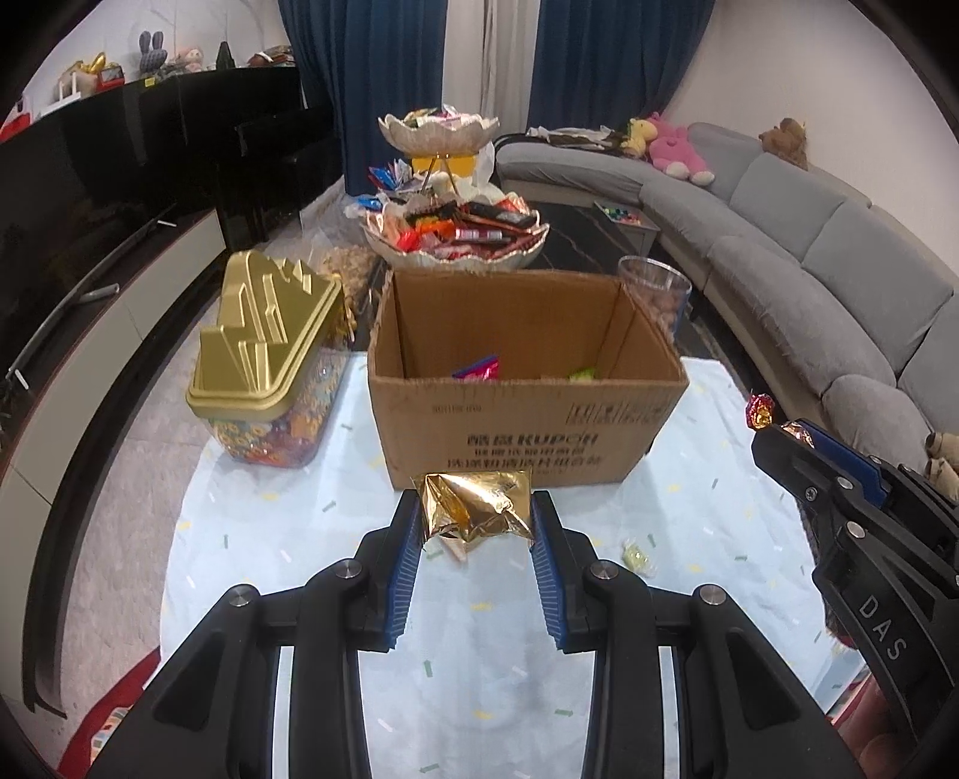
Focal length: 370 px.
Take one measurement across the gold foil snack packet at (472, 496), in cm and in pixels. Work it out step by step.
True size ≈ 2.3 cm
Edge pixels: (471, 472), (474, 539)
Size in the image = √((474 − 471)² + (539 − 472)²) = 67 px
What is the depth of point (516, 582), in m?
0.29
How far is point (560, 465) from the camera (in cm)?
31.4
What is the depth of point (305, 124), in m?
1.51
